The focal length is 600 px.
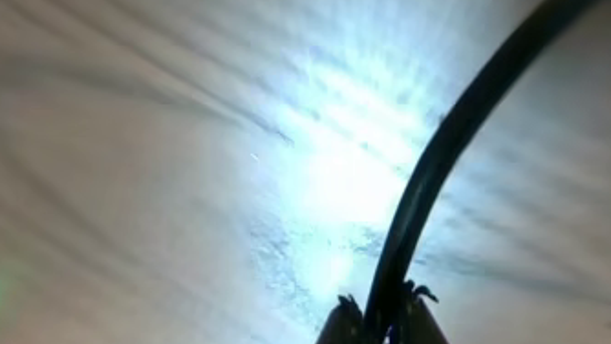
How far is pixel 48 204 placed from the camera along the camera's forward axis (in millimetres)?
219

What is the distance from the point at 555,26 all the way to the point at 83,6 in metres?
0.129

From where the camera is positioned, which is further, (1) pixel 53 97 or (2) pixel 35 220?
(2) pixel 35 220

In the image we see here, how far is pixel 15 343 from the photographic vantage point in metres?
0.269

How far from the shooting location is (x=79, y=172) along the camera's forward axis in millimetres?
206

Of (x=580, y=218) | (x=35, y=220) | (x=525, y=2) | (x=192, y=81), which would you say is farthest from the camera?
(x=35, y=220)

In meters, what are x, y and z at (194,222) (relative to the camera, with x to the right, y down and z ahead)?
(-0.035, 0.016, 0.199)

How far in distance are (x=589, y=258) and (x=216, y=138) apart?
111 mm

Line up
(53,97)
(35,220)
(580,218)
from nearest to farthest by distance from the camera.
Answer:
(580,218) < (53,97) < (35,220)

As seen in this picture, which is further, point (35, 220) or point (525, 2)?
point (35, 220)

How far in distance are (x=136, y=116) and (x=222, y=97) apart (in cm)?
3.1

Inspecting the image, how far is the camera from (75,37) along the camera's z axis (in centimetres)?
18.0

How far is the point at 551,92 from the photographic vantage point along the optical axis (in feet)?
0.454

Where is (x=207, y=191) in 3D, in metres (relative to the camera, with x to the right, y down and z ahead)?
(-0.030, 0.006, 0.191)

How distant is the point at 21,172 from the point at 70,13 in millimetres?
68

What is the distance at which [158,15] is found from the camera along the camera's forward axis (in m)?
0.167

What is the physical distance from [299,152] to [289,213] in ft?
0.071

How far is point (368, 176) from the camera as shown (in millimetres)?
168

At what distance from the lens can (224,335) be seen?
0.220m

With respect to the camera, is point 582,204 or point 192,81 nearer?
point 582,204

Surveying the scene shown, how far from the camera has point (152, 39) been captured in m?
0.171

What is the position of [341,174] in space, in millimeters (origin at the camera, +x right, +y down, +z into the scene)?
(11, 1, 171)

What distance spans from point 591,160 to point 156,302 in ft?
0.517
